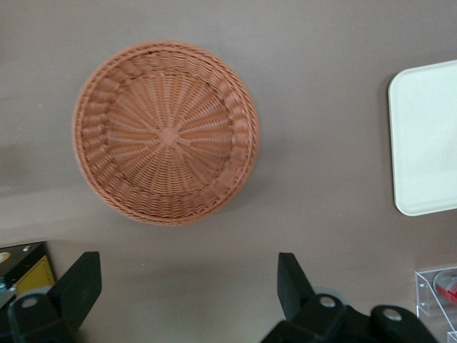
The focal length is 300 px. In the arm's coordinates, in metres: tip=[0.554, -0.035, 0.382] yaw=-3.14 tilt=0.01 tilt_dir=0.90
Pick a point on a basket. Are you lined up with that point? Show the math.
Basket: pixel (165, 133)
Where the gripper would land: (207, 154)
Error right in the image ≈ -0.071 m
Error up in the image ≈ 0.038 m
Image right, in the arm's axes = (cos(yaw), sin(yaw)) = (cos(-3.14), sin(-3.14)) = (-1.000, -0.002)
Image up, in the arm's axes = (-sin(yaw), cos(yaw)) = (0.002, -1.000)
Move = error right * image right + error up * image up = -0.071 * (-1.000, -0.002) + 0.038 * (0.002, -1.000) = (0.071, -0.038) m
New position = tip + move = (0.554, -0.035) + (0.071, -0.038) = (0.625, -0.073) m
Length of the move = sqrt(0.071^2 + (-0.038)^2) = 0.081 m
Lined up (within 0.02 m)? 0.081 >= 0.02, so no
